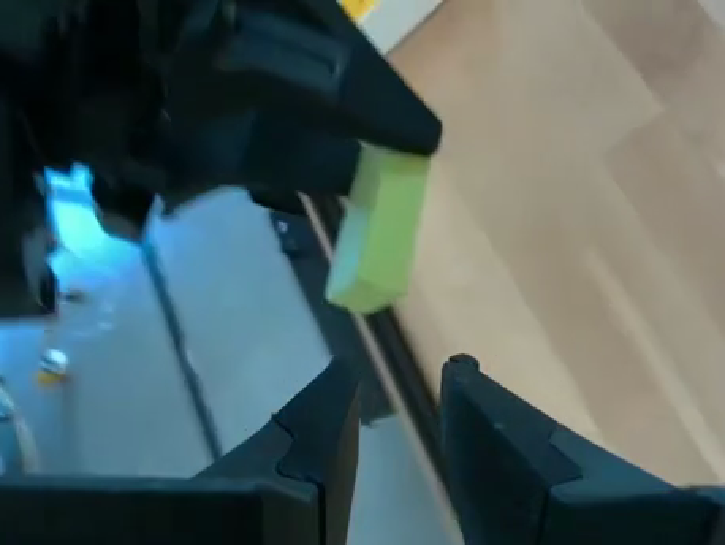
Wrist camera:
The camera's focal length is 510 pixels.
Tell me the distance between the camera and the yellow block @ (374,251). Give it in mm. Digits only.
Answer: 146
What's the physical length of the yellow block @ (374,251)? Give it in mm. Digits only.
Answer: 49
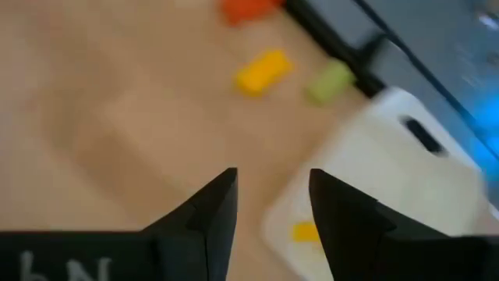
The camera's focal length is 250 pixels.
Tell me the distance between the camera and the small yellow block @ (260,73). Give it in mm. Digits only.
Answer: 282
